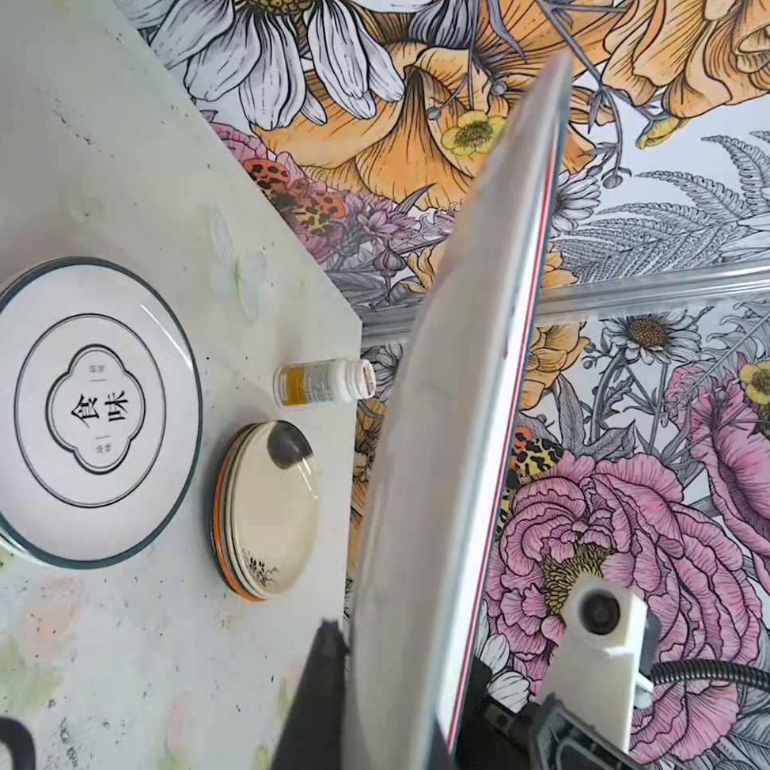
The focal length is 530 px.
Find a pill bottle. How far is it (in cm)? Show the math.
Pixel: (324, 382)
Edge pixels: (273, 385), (376, 378)
Size in pixels = sqrt((376 - 273)^2 + (385 - 378)^2) = 103 px
Actual size ≈ 11.7 cm
Distance from the camera = focal length * actual size / size in pixels = 530 * 11.7 / 103 = 60.2 cm
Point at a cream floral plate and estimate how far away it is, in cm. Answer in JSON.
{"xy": [271, 519], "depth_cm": 52.4}
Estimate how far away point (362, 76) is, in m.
0.50
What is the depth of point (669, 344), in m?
0.75
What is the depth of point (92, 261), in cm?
34.7
